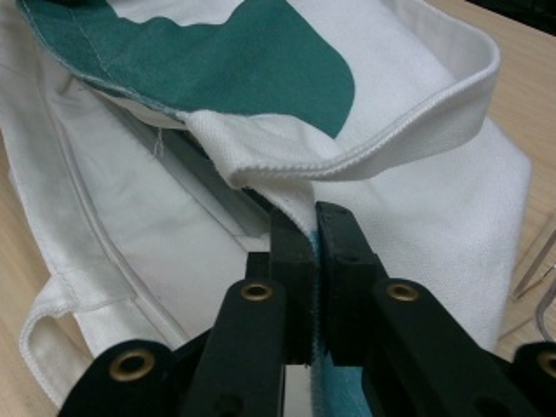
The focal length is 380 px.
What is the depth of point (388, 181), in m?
0.163
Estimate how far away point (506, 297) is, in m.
0.134
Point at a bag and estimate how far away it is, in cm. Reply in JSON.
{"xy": [390, 148], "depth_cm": 12.0}
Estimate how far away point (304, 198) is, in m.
0.107
